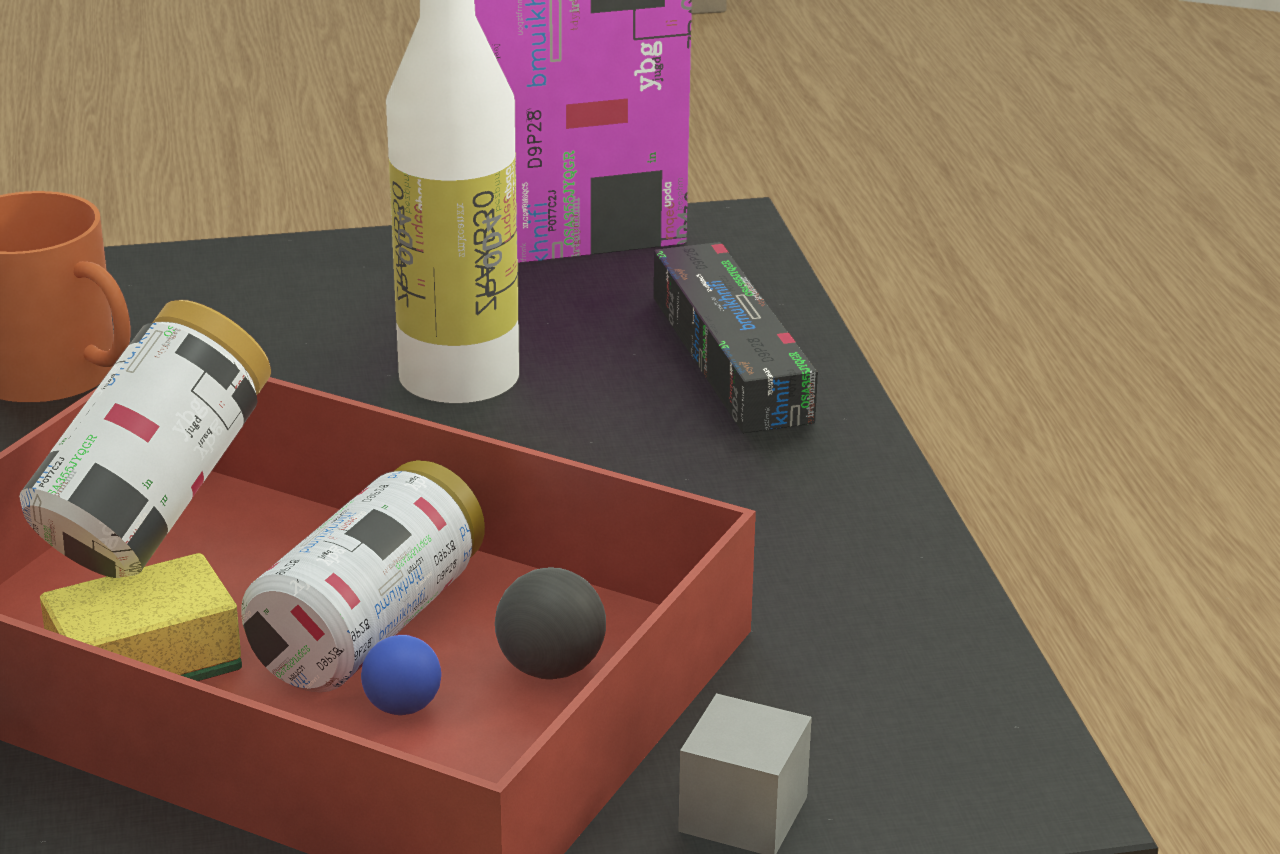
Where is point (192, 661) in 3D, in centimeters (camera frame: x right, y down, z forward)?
(-22.7, 11.9, 119.7)

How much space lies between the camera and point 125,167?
377.2 cm

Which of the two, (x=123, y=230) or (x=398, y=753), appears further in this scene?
(x=123, y=230)

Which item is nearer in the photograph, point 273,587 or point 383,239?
point 273,587

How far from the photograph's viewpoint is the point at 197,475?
120.5cm

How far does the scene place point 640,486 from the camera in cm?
123.9

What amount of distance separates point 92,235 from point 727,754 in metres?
0.581

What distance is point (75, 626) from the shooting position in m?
1.175

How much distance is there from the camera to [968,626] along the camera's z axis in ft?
4.133

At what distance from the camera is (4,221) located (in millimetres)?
1489

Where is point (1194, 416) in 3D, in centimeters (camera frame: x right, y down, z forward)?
(72.8, -1.4, 310.5)

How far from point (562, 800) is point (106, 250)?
724 mm

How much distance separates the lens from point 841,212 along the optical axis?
3.650 metres

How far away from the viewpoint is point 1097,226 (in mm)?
3614

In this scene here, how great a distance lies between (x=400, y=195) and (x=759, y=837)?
498 millimetres

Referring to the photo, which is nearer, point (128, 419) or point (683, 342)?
point (128, 419)

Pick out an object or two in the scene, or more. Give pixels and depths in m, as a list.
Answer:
- ball [401,675]: 1.158 m
- mug [55,298]: 1.433 m

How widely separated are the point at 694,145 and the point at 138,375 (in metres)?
2.731
